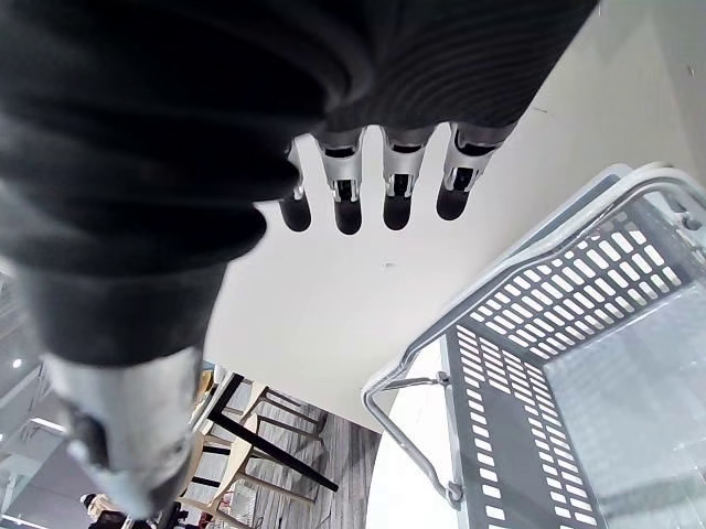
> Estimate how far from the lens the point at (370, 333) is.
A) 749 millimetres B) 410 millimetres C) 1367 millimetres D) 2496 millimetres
A
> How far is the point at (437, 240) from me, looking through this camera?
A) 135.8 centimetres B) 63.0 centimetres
B
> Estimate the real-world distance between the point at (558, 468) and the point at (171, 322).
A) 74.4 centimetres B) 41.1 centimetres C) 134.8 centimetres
B
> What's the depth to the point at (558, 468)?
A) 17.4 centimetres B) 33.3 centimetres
B
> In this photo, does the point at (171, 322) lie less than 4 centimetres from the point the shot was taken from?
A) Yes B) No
B
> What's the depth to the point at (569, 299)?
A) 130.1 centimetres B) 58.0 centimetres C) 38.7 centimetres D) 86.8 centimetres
C
